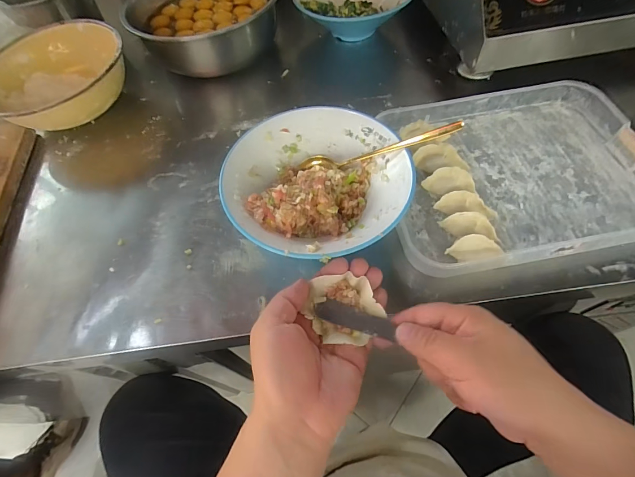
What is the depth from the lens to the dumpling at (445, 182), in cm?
37.6
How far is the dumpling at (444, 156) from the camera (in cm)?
39.5
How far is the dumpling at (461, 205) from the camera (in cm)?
35.8
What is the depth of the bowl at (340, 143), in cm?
37.1
